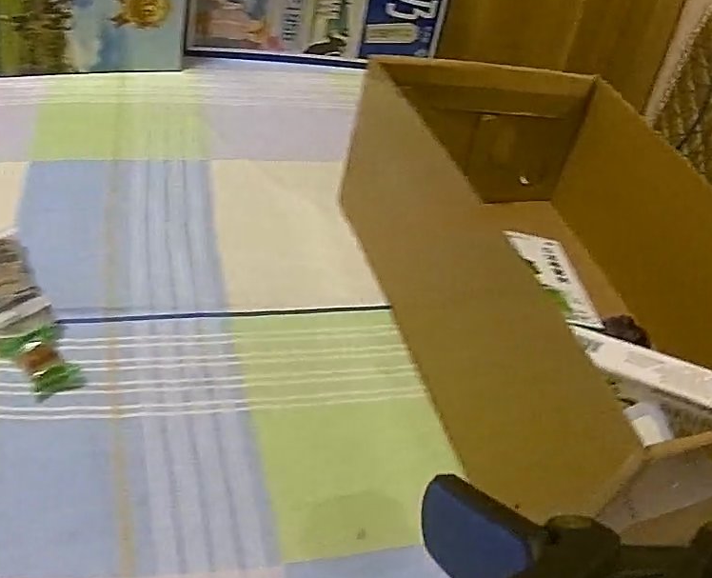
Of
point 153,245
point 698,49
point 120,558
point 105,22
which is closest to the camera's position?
point 120,558

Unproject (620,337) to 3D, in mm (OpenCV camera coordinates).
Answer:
(185, 32, 469)

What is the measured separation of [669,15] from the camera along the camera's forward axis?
979mm

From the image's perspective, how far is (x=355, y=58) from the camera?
0.755m

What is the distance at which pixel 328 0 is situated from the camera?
703mm

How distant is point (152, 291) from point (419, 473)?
206 millimetres

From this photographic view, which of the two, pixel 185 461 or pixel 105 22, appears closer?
pixel 185 461

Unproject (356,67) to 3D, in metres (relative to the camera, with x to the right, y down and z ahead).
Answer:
(0.007, -0.244, 0.764)

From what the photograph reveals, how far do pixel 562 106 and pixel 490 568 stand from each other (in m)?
0.514

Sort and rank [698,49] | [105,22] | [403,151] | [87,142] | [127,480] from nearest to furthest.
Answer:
[127,480]
[403,151]
[87,142]
[105,22]
[698,49]

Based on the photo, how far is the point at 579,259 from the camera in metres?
0.590

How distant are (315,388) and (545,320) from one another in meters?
0.160

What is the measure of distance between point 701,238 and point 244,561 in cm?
37.9

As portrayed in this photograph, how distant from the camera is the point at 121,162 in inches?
21.54

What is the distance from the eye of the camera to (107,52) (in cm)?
63.4

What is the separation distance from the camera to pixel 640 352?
40.5cm

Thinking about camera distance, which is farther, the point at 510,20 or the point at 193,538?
the point at 510,20

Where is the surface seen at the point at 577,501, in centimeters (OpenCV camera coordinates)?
(10.3, 9.3, 30.2)

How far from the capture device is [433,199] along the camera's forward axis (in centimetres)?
41.5

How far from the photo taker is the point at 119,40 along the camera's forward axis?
63.0cm

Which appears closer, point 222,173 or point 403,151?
point 403,151

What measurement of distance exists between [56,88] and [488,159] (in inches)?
15.75

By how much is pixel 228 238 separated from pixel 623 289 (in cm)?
32.2
